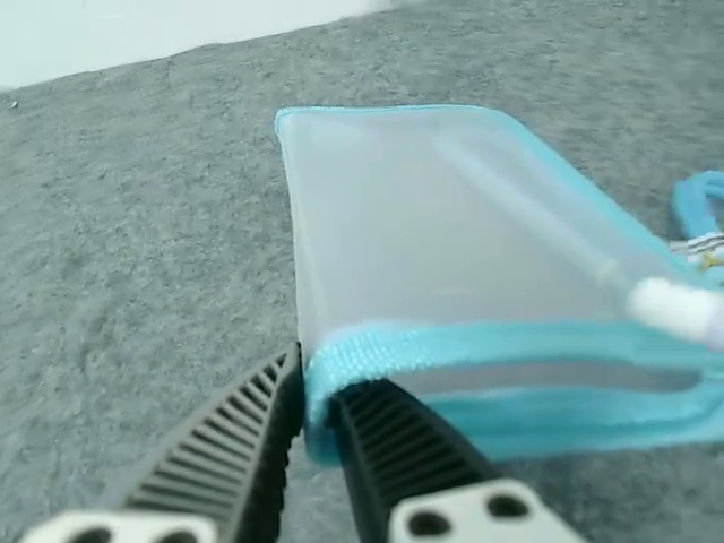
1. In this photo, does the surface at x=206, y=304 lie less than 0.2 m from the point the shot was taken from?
no
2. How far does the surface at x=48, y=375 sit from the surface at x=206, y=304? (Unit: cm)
around 7.8 cm
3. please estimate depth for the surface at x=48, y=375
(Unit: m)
around 0.239 m
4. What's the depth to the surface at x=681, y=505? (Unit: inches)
around 6.5 in
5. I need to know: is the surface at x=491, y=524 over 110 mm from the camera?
no
